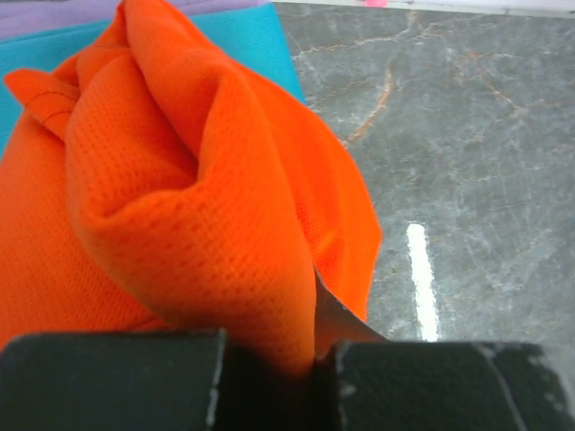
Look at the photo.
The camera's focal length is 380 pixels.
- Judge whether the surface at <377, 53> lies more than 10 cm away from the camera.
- Yep
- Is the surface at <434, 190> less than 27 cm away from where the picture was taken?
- Nope
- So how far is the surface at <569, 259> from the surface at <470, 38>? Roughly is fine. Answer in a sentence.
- The surface at <470, 38> lies at a distance from the surface at <569, 259> of about 26 cm.
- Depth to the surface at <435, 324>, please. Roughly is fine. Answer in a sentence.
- Relative to the camera, the surface at <435, 324> sits at a depth of 34 cm.
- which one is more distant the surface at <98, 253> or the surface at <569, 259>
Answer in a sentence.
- Of the surface at <98, 253> and the surface at <569, 259>, the one sitting further away is the surface at <569, 259>.
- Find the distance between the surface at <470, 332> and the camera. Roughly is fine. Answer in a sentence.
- The estimated depth of the surface at <470, 332> from the camera is 35 cm.
